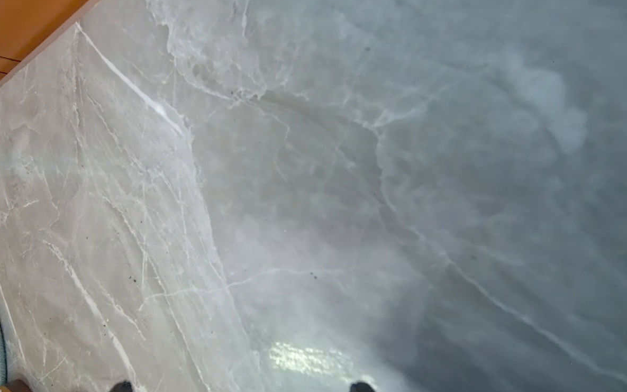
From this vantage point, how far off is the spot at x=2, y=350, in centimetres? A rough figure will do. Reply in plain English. From the viewpoint of this photo, the spot at x=2, y=350 is 26 centimetres away.
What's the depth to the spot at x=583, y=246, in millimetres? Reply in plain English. Relative to the camera, the spot at x=583, y=246 sits at a depth of 89 millimetres.
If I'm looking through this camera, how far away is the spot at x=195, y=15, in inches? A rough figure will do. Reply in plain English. In camera coordinates, the spot at x=195, y=15 has a depth of 6 inches.
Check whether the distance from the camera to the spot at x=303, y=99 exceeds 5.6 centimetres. Yes.
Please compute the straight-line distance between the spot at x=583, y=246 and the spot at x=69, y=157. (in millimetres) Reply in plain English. The spot at x=583, y=246 and the spot at x=69, y=157 are 241 millimetres apart.
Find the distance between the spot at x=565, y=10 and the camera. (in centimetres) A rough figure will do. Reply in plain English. The distance between the lens and the spot at x=565, y=10 is 9 centimetres.
